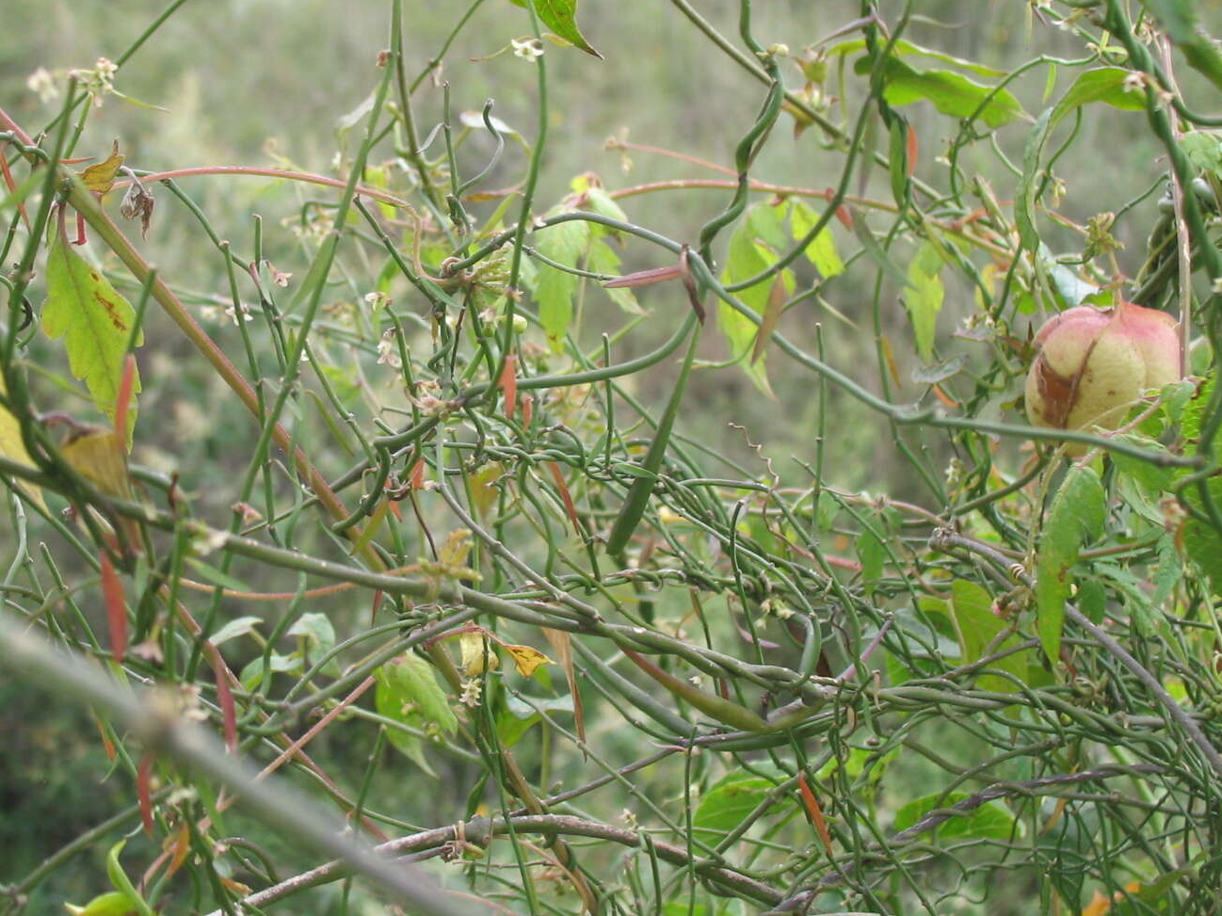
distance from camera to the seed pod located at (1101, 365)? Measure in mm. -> roughly 315 millimeters
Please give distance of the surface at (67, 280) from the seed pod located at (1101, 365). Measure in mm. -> roughly 201 millimeters
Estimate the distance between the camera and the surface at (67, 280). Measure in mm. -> roughly 299 millimeters
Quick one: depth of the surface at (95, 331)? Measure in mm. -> roughly 302 millimeters
